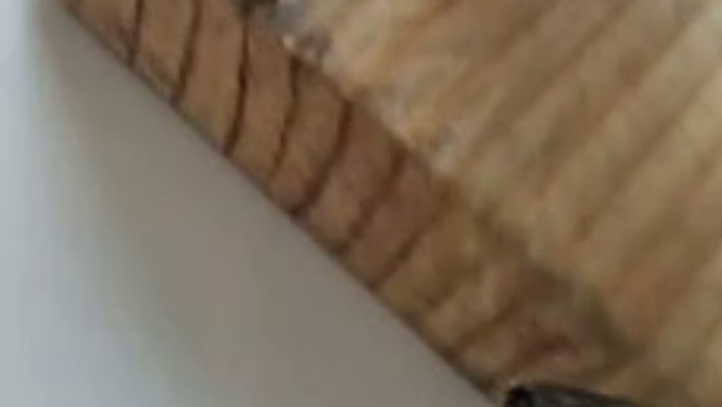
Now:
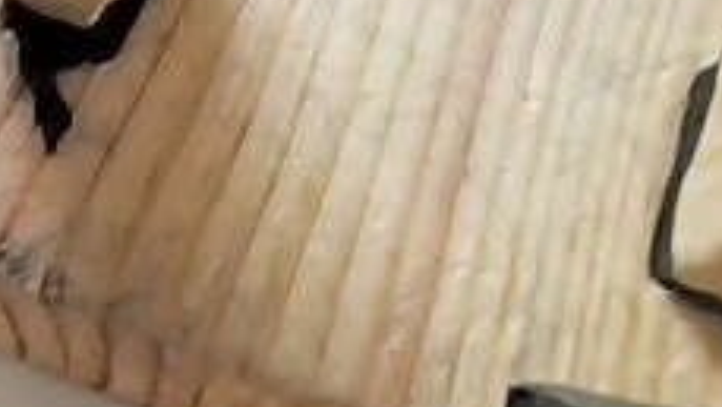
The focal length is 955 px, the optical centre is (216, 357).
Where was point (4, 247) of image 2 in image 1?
moved
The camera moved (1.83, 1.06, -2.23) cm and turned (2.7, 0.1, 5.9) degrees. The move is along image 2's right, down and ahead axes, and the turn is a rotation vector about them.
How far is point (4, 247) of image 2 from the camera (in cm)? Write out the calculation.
In image 1: it moved, so can't triangulate
Estimated depth ≈ 11.0 cm
